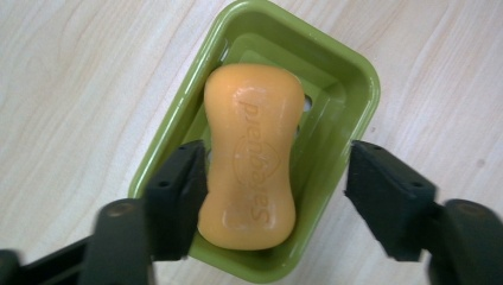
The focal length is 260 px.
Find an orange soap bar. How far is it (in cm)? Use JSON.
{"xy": [254, 92], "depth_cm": 12.0}
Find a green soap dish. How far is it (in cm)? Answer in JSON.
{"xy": [258, 35], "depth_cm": 14.6}
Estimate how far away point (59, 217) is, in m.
0.152
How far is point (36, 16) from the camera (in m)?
0.147
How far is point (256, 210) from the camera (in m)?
0.121
